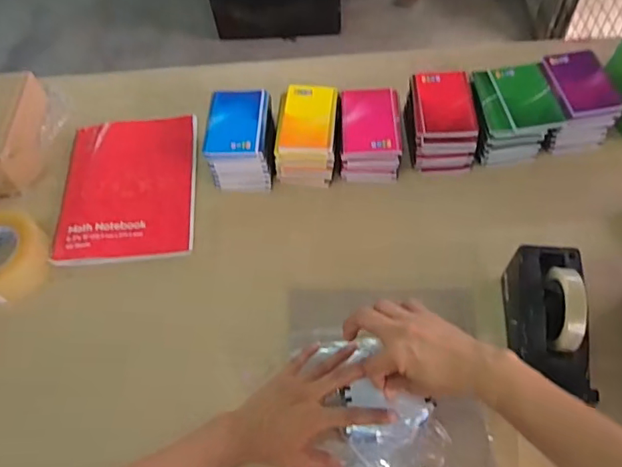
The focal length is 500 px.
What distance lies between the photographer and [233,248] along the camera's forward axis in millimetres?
798

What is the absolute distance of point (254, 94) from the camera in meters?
0.820

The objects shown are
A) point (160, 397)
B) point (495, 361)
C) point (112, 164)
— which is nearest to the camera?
point (495, 361)

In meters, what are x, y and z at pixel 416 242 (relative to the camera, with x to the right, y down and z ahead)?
(0.177, 0.015, 0.842)

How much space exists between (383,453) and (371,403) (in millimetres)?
142

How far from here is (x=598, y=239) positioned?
0.738m

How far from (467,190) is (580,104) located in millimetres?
223

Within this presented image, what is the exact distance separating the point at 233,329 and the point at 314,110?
0.369 meters

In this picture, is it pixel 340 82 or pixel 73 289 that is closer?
pixel 73 289

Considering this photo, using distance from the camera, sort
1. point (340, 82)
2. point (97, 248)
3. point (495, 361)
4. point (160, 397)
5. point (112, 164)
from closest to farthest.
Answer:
point (495, 361) → point (160, 397) → point (97, 248) → point (112, 164) → point (340, 82)

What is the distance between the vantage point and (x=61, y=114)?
97.8cm

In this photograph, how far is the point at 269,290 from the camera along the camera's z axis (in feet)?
2.557

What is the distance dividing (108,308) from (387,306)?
0.456m

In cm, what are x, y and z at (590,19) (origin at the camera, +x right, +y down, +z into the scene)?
(117.8, -90.2, 210.7)

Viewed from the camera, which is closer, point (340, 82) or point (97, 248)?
point (97, 248)

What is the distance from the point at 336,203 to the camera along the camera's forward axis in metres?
0.851

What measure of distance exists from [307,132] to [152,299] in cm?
34.8

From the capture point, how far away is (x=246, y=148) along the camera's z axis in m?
0.772

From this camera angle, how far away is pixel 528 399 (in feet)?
1.368

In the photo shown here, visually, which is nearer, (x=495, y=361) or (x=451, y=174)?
(x=495, y=361)

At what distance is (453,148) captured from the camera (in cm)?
80.5

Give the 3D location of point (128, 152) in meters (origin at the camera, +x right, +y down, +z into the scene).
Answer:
(-0.331, -0.148, 0.909)

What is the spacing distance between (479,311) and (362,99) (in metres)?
0.381
